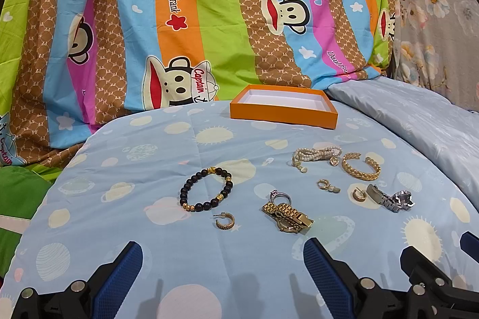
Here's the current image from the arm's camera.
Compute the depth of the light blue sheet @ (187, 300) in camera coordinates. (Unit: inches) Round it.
5 in.
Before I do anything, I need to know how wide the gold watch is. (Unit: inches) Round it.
1 in.
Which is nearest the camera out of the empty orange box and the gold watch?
The gold watch.
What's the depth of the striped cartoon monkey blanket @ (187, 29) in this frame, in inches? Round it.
20 in.
